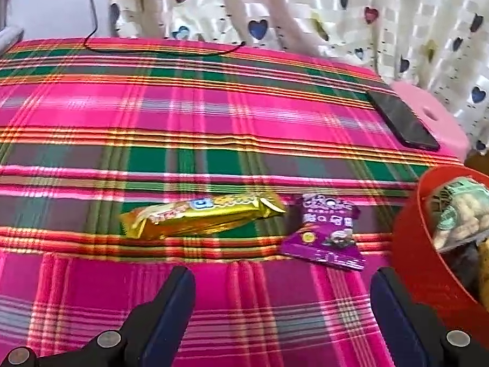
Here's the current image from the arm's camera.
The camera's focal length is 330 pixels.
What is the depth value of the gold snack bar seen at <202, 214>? About 241 millimetres.
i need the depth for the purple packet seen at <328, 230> About 245 millimetres.
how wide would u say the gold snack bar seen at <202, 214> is About 29 millimetres.
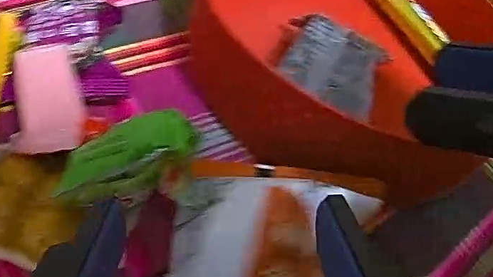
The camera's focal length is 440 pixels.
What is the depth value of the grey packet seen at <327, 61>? About 225 millimetres.
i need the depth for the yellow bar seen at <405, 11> About 286 millimetres.
